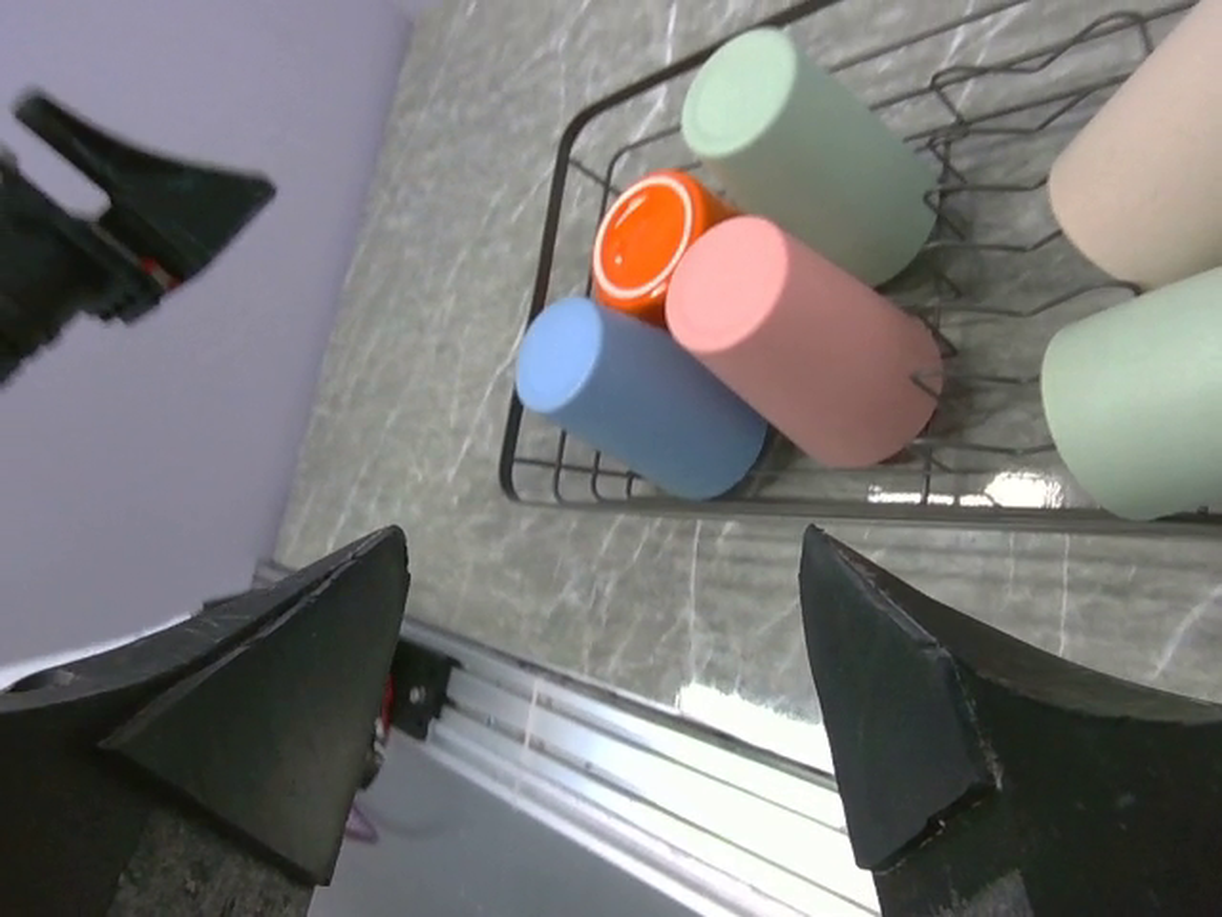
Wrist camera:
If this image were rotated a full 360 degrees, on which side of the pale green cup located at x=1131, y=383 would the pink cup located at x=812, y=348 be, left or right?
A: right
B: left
B
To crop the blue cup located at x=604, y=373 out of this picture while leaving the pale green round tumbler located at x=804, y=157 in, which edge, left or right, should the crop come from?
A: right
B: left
B
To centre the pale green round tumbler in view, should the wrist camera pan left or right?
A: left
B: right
B
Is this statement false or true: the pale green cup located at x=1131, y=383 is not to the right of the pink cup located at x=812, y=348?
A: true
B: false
B
